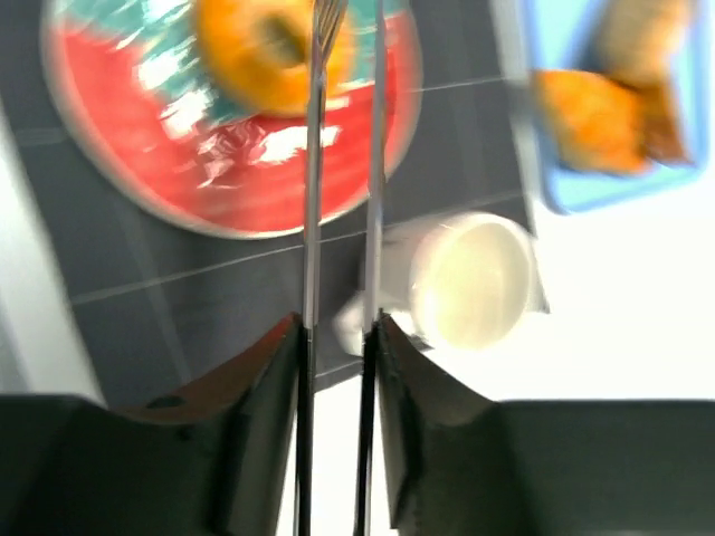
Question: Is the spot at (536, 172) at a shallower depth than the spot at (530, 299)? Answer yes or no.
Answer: No

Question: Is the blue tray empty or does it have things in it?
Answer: It has things in it.

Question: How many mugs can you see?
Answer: There is one mug.

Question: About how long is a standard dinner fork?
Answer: About 20 centimetres (8 inches).

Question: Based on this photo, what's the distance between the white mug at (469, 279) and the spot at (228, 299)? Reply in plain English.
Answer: I'd say 0.163 m.

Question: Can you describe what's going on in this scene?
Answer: A dark gripper is holding a metal utensil, which looks like a fork, over a red plate with a yellow-orange ring-shaped item on it. A white mug sits nearby on a dark mat with pale lines, and a blue tray with orange and brown items is at the upper right. Much of the view is blurry, and the surface around the mat is bright white.

